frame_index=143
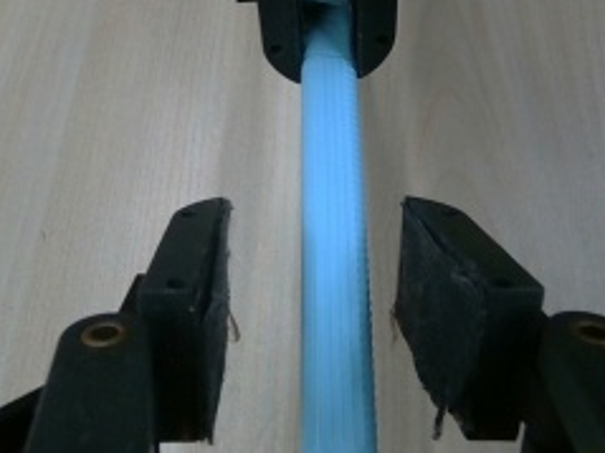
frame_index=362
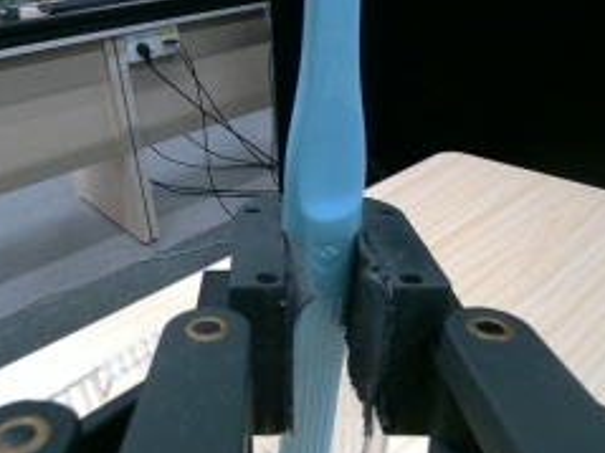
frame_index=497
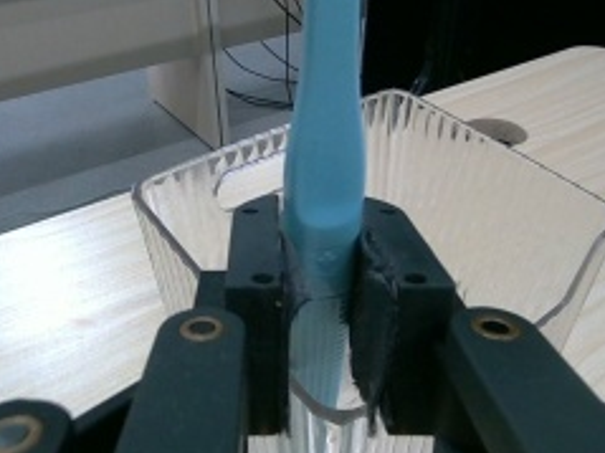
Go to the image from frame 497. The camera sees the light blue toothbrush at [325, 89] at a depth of 8.1 cm.
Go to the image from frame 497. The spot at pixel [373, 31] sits 146.2 cm from the camera.
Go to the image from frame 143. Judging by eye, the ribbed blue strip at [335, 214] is 9.1 cm from the camera.
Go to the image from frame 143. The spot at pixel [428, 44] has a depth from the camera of 18.7 cm.
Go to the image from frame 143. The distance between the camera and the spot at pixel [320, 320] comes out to 8.3 cm.
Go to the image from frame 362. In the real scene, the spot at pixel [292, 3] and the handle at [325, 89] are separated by 138.4 cm, point to point.
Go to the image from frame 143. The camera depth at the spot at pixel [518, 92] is 17.9 cm.
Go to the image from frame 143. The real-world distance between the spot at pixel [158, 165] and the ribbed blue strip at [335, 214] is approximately 10.1 cm.
